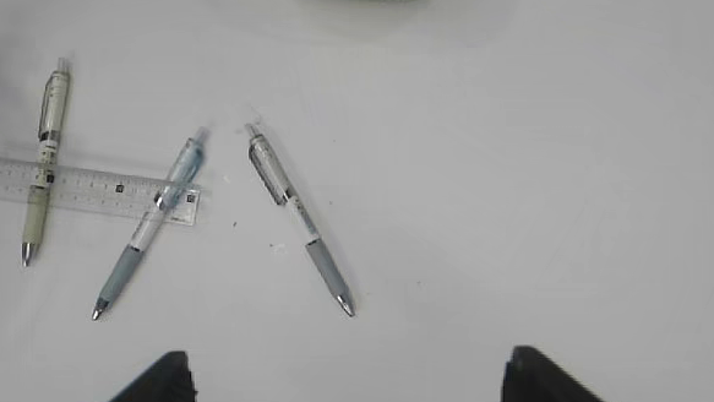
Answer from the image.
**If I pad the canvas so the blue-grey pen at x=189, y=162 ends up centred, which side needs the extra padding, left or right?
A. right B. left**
B. left

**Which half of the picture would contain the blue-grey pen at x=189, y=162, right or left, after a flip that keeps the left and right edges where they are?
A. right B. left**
B. left

